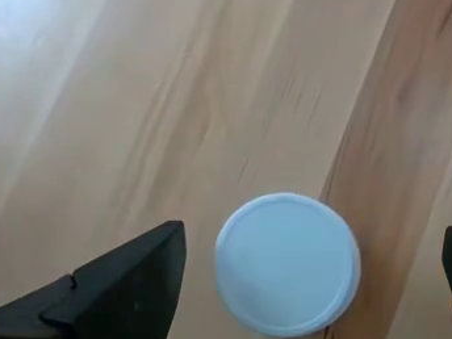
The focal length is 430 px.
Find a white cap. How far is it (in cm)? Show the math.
Position in the image: (287, 250)
Edges: (216, 264), (359, 264)
Size in pixels = 359 - 216 = 143 px
Physical size ≈ 3.6 cm
Depth = focal length · physical size / size in pixels = 430 · 3.6 / 143 = 10.8 cm
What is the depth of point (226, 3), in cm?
20.6
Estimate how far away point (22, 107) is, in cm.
21.1
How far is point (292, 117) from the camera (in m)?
0.191
